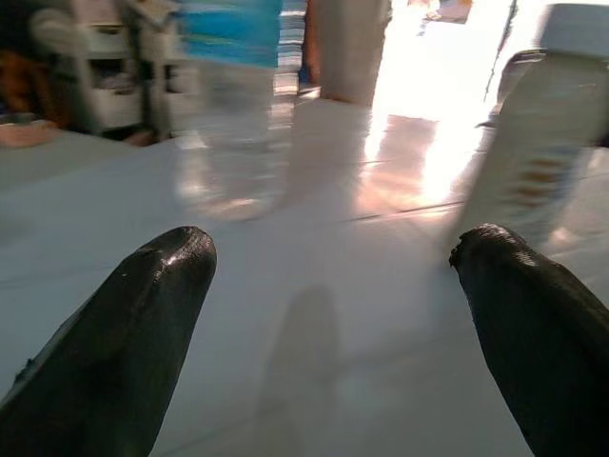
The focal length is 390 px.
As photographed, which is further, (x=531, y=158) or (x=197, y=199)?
(x=197, y=199)

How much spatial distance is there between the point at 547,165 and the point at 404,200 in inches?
4.69

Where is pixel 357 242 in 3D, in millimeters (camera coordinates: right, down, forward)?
(32, 11, 233)

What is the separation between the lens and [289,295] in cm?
17.9

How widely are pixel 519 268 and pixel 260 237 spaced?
15.9 centimetres

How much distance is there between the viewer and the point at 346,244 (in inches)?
9.01

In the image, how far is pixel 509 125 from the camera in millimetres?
198

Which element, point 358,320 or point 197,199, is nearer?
point 358,320

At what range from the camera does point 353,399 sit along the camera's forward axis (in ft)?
0.434

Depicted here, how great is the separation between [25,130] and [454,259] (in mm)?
1275

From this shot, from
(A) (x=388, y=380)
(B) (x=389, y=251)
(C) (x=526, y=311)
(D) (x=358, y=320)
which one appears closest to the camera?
(C) (x=526, y=311)

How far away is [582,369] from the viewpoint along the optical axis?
0.201 feet

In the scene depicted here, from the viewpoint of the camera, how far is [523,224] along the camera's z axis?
0.214 meters

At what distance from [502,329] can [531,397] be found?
0.013 metres

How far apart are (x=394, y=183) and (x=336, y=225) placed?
11.2cm

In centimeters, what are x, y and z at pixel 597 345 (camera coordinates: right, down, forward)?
(4.6, 1.9, 6.0)

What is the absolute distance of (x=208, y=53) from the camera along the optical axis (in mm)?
206

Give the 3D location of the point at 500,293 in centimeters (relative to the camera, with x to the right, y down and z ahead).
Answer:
(4.1, 1.5, 8.1)

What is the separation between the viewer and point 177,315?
0.255 ft

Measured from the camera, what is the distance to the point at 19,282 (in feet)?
0.558

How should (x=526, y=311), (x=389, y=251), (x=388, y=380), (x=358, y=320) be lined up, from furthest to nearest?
(x=389, y=251), (x=358, y=320), (x=388, y=380), (x=526, y=311)

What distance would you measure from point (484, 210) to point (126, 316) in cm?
21.4

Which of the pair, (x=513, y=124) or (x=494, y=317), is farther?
(x=513, y=124)
